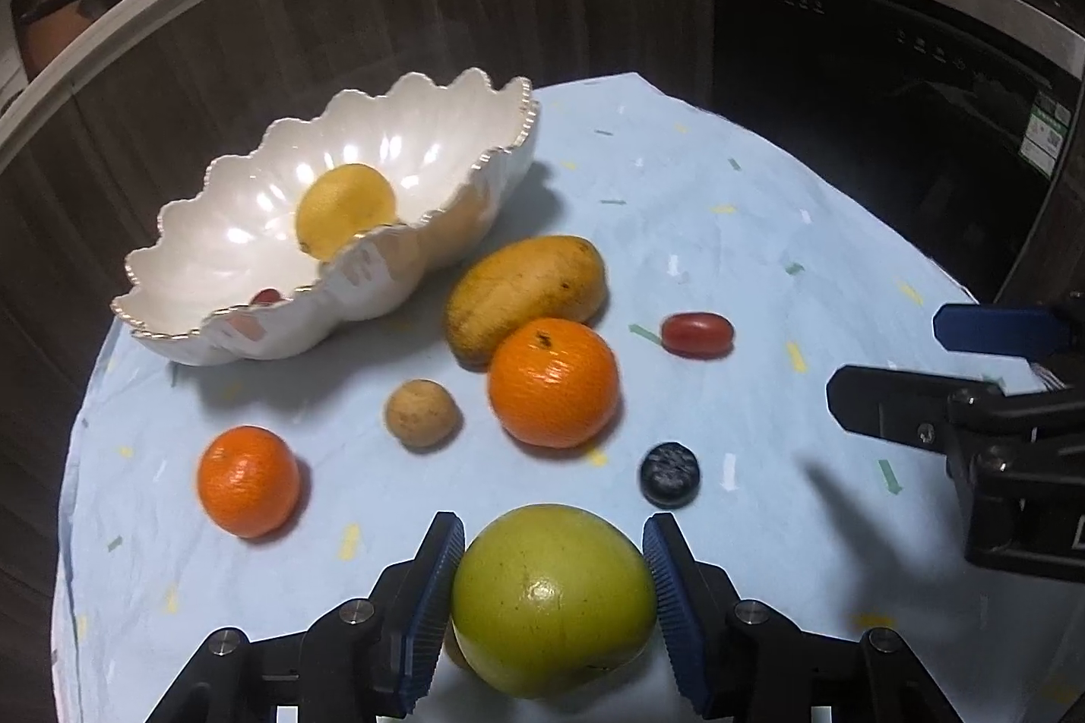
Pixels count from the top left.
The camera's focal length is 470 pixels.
- Give me the range from the camera to the lemon located at (349, 199). Reply in plain English.
- I'd estimate 21.1 centimeters.
- the small orange located at (551, 377), width
Reply in plain English.
- Around 4.4 centimeters, I'd say.
- Report the depth value at the small orange located at (551, 377). Reply in plain English.
- Around 14.9 centimeters.
- If I drew a straight line from the lemon located at (349, 199) to the green apple located at (551, 590), how long would it be? Reply in plain English.
- My estimate is 21.9 centimeters.
